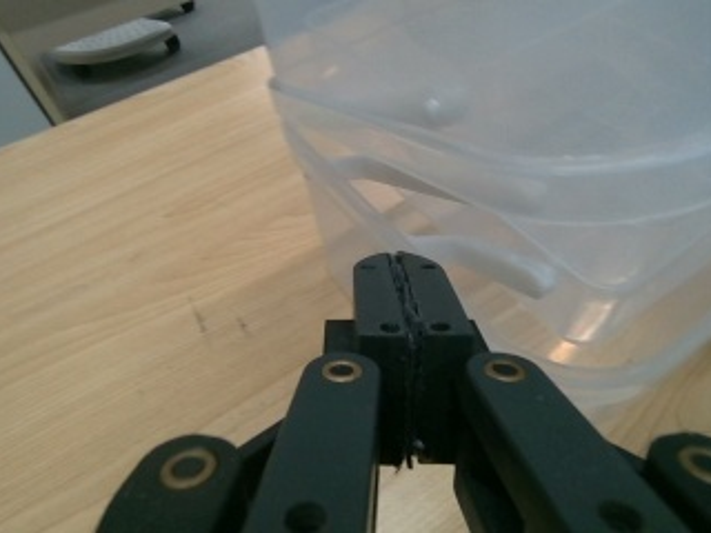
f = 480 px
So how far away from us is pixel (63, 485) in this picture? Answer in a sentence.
Pixel (63, 485) appears at a camera distance of 22.7 centimetres.
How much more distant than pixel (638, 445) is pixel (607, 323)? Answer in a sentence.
The distance from the camera to pixel (607, 323) exceeds that to pixel (638, 445) by 3.7 centimetres.
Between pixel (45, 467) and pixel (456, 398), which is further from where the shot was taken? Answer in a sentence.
In terms of distance to the camera, between pixel (456, 398) and pixel (45, 467) the larger belongs to pixel (45, 467).
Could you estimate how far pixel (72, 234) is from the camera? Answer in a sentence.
The image puts pixel (72, 234) at a depth of 33.7 centimetres.
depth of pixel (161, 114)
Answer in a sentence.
The depth at pixel (161, 114) is 42.6 centimetres.
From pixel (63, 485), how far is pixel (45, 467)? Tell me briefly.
Straight-line distance, pixel (63, 485) to pixel (45, 467): 1.5 centimetres.
